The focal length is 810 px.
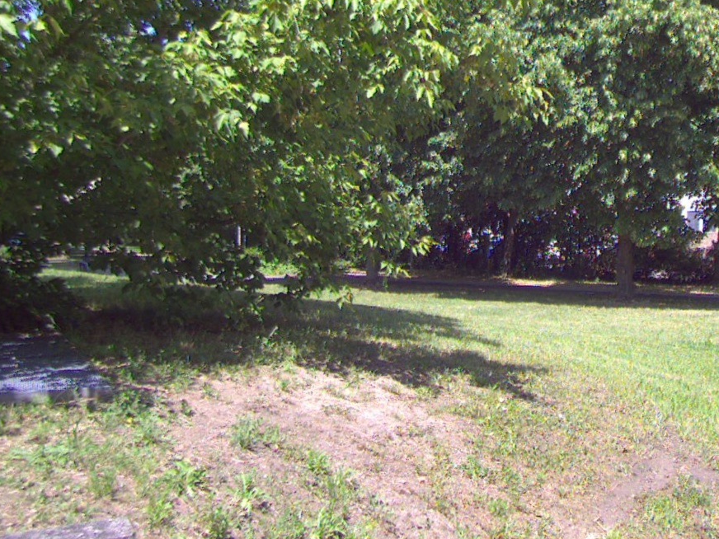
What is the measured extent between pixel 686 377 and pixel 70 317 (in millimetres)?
4952

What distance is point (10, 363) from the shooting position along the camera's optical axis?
4307 millimetres

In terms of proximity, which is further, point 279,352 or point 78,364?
point 279,352

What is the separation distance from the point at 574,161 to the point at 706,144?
9.07 ft

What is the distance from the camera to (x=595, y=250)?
29040 mm

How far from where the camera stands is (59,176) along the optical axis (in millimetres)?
5978

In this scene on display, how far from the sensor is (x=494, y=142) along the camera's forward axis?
1763cm

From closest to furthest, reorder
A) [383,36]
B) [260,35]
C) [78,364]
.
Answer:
[78,364], [383,36], [260,35]

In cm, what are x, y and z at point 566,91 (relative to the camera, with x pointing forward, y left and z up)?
(1624, -428, 352)

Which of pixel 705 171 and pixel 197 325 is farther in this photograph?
pixel 705 171

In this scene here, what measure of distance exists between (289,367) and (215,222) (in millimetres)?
1994

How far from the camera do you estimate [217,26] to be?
14.4 feet

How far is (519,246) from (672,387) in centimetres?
2484

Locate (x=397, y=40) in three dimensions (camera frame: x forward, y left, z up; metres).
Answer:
(4.42, -0.21, 1.21)

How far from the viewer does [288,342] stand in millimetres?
5701

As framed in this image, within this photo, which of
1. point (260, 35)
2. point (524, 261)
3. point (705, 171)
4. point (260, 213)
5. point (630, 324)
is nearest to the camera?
point (260, 35)

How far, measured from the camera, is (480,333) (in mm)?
7897

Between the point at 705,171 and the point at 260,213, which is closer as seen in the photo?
the point at 260,213

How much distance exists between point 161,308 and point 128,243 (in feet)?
3.18

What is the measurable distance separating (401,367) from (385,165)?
15247mm

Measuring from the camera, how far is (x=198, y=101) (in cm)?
437

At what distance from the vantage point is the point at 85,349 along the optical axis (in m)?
4.74

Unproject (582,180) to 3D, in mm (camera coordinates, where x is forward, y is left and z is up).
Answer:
(18128, -5116, 1944)
